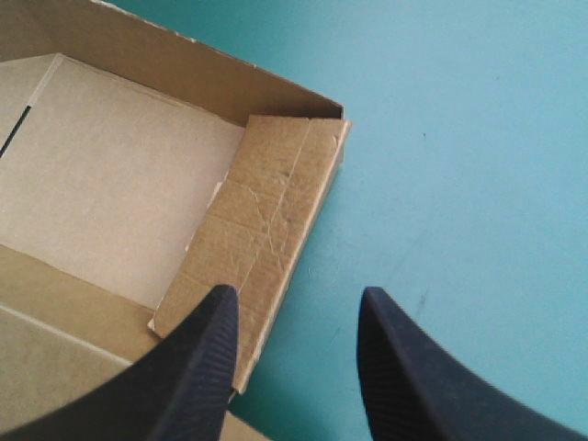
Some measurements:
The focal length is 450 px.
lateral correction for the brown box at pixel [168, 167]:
left
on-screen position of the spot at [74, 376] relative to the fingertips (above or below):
below
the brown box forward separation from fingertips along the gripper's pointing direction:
27.1 centimeters
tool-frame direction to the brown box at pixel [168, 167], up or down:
down
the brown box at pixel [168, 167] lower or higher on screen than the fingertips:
higher
